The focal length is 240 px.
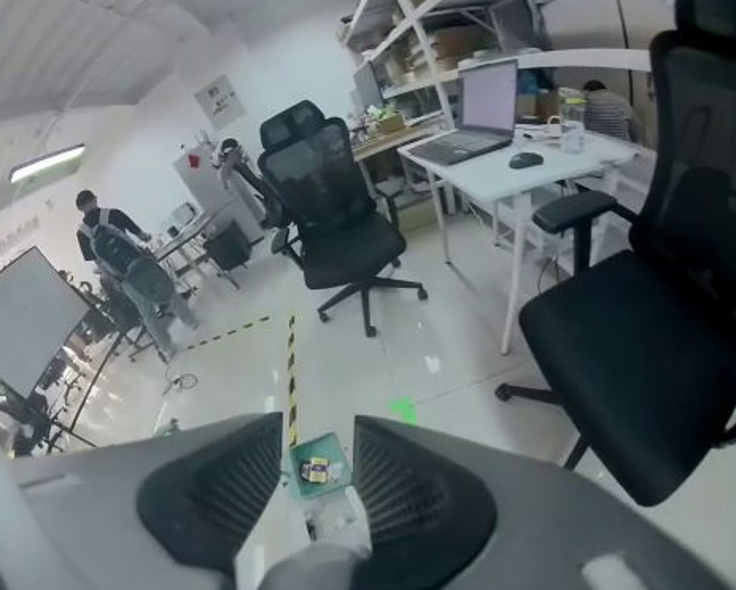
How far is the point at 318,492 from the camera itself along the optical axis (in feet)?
2.512

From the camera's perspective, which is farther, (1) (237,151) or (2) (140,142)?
(2) (140,142)

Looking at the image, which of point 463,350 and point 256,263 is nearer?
point 463,350

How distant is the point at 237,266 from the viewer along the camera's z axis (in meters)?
2.809

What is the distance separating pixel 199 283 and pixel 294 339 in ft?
8.011

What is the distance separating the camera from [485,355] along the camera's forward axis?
1055 mm

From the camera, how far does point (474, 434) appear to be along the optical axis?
829 mm

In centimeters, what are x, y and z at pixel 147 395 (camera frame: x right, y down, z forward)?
(-196.6, 92.9, 150.8)

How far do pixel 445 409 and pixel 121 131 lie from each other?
510.9 centimetres

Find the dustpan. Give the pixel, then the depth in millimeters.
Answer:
(320,468), 852 millimeters

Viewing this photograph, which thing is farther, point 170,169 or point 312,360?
point 170,169

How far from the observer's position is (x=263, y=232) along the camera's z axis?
3256 mm

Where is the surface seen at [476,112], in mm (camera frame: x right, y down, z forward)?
(460, -722, 819)

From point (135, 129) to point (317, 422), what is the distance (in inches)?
179.12

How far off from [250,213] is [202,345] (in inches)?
81.07

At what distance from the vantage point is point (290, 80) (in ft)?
7.841

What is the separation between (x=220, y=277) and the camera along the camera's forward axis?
9.157 ft

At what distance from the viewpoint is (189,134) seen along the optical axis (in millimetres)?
2428
